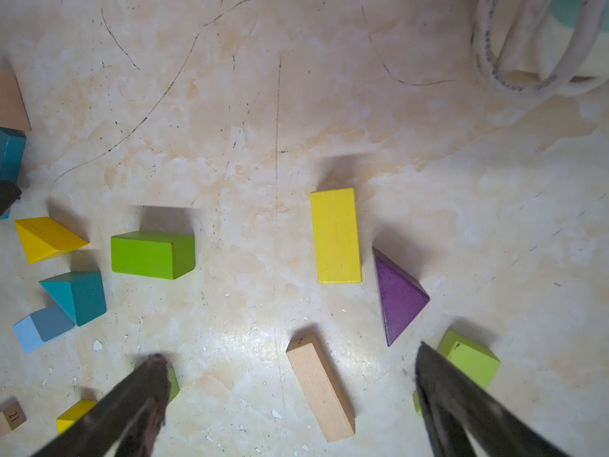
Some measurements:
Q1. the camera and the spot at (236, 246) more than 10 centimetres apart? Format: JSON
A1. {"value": true}

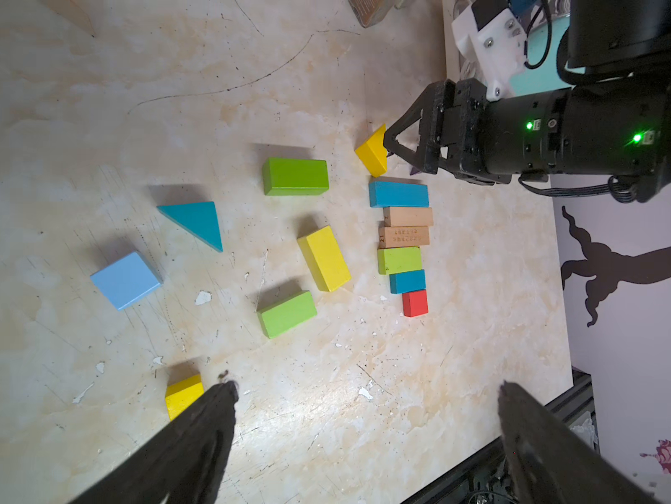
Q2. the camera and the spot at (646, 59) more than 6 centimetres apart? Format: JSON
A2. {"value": true}

